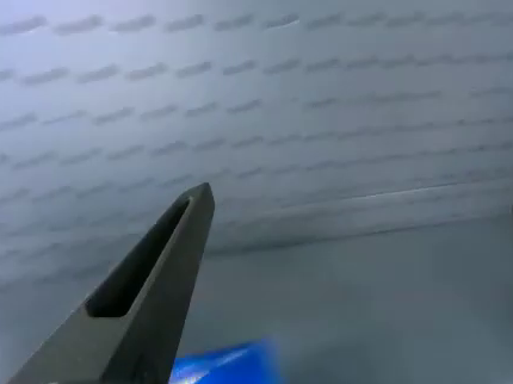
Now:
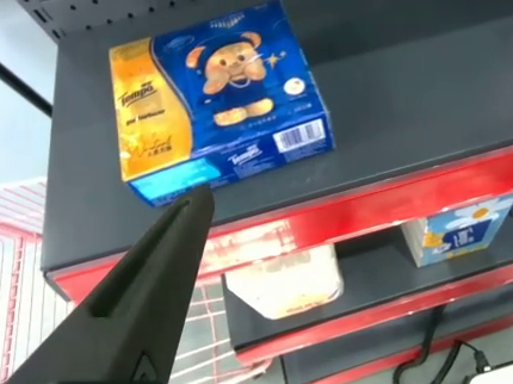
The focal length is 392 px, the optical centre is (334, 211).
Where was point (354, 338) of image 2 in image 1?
out of view
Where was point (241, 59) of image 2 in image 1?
out of view
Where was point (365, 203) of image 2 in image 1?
out of view
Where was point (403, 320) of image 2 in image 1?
out of view
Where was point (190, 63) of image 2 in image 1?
out of view
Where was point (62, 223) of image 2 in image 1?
out of view
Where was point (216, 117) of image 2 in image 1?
out of view
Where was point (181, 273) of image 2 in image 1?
on the gripper
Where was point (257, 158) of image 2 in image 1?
out of view
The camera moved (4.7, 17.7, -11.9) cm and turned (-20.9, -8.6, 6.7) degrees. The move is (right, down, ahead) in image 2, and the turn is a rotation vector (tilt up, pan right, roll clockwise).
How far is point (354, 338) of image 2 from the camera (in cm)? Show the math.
Match in image 1: out of view, so can't triangulate
Estimated depth: about 105.5 cm
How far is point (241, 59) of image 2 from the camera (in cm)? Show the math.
Match in image 1: out of view, so can't triangulate
Estimated depth: about 31.7 cm
